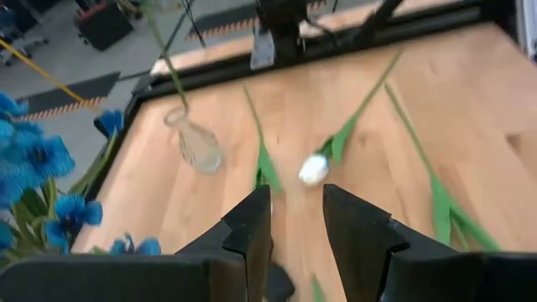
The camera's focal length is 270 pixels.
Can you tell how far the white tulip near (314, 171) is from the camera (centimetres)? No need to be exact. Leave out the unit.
36
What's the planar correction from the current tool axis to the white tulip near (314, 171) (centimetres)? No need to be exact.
right by 5, down by 9
